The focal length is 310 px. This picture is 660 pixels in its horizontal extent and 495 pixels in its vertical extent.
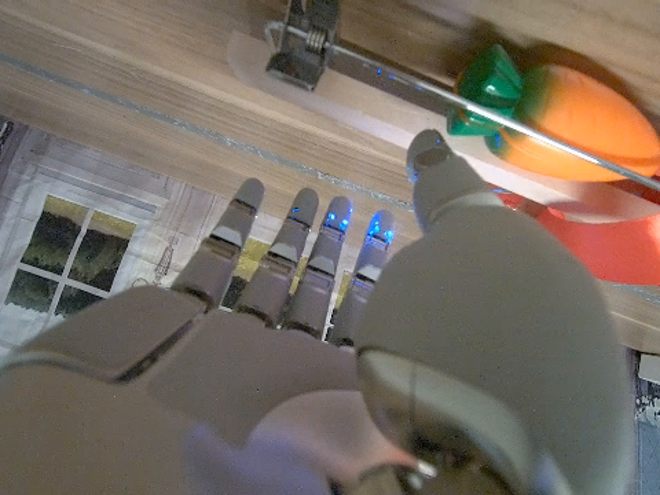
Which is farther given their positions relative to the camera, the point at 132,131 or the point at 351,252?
the point at 351,252

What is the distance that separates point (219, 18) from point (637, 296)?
1.476ft

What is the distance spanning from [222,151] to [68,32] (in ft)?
0.483

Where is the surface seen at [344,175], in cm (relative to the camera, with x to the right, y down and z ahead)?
(1.4, -6.3, 29.4)

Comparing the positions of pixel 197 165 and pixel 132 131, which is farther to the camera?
pixel 197 165

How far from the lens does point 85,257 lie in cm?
54.6

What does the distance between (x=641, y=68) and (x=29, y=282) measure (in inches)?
30.63

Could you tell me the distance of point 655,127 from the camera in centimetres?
13.7

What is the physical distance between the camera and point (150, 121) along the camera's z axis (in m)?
0.340

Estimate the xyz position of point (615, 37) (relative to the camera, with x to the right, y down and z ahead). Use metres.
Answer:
(0.102, -0.069, 0.111)

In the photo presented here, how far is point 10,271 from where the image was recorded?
53.7 centimetres

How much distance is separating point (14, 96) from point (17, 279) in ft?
0.950

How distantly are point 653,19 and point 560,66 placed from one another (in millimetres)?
26

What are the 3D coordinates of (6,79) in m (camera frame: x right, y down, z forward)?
(-0.385, -0.184, 0.371)

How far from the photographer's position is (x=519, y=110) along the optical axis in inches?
4.70

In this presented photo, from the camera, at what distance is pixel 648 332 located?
0.440 metres

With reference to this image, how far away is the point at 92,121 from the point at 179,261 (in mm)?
230

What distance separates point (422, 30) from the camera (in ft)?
0.440

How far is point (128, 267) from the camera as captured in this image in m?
0.546

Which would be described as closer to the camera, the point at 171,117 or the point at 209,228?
the point at 171,117

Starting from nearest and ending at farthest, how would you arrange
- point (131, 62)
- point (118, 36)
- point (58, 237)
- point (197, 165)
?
point (118, 36)
point (131, 62)
point (197, 165)
point (58, 237)

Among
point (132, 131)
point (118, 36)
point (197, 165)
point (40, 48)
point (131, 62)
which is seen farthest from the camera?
point (197, 165)

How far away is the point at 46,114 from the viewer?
45.3cm
